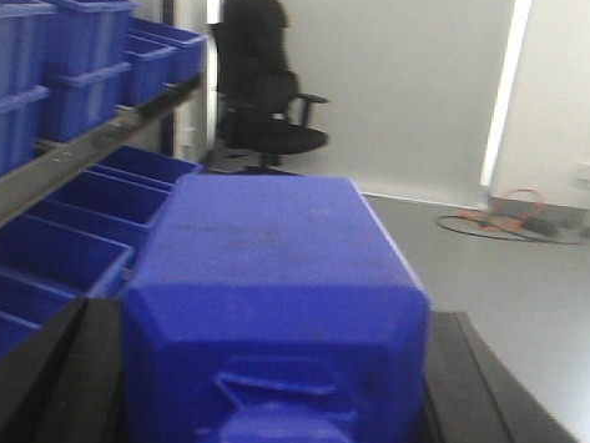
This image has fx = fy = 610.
Q1. In this picture, how far from the camera is the spot at pixel (398,293)?
[A] 0.08 m
[B] 0.05 m
A1. A

Q2. In this picture, how far from the camera is the spot at pixel (383,311)?
[A] 0.36 m
[B] 0.04 m
[C] 0.08 m
[D] 0.17 m
A2. C

Q3. In this picture, how far from the camera is the spot at pixel (490,61)?
[A] 4.37 m
[B] 8.03 m
A3. A

Q4. In this picture, how far from the camera is the spot at pixel (519,82)?
[A] 0.85 m
[B] 2.55 m
[C] 1.47 m
[D] 4.41 m
A4. D

Q5. In this picture, how far from the camera is the spot at pixel (502,169)?
[A] 0.97 m
[B] 4.57 m
[C] 2.11 m
[D] 9.94 m
A5. B

Q6. In this picture, how far from the camera is the spot at pixel (435,149)?
[A] 3.14 m
[B] 4.60 m
[C] 6.75 m
[D] 2.14 m
A6. B

